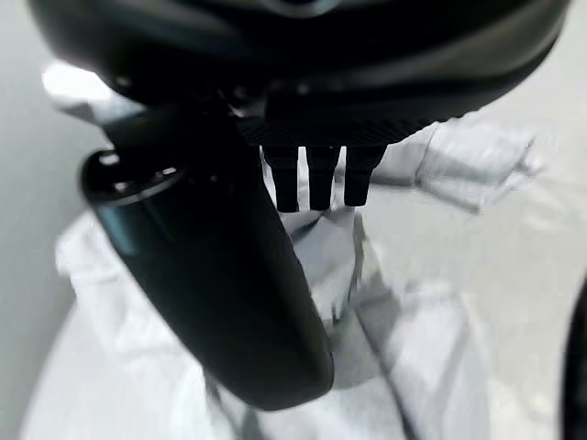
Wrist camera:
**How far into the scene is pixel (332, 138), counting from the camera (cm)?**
Pixel (332, 138) sits about 7.0 centimeters away.

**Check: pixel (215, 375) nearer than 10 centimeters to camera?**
yes

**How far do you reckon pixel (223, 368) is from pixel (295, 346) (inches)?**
Approximately 0.7 inches.

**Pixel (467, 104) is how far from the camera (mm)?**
I'd estimate 61 millimeters.

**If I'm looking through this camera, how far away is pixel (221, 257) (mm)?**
50 millimeters, roughly.

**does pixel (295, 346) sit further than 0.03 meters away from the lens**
yes

